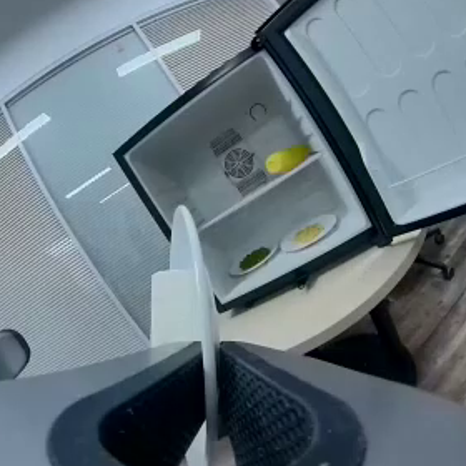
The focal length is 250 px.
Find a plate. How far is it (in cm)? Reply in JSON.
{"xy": [328, 220], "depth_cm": 57.3}
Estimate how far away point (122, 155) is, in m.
0.543
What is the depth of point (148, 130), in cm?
51.3
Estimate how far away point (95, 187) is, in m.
1.509
